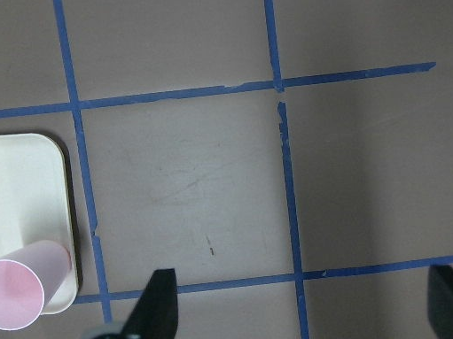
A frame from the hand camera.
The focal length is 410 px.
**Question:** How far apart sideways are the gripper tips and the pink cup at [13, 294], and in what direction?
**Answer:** 0.30 m left, more or less.

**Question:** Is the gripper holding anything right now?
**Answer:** No, nothing

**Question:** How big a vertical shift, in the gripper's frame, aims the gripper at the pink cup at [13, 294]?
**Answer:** Roughly 0.16 m down.

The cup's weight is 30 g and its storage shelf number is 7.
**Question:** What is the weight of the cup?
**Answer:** 30 g

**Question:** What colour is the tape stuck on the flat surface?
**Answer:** Blue

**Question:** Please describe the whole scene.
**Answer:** A grey surface is marked out with strips of blue tape that form a rough grid. At the left edge, a pink cup lies on its side on a pale tray with a dark rim. Dark gripper parts show at the bottom and right edges, and the middle of the surface is empty apart from a few marks.

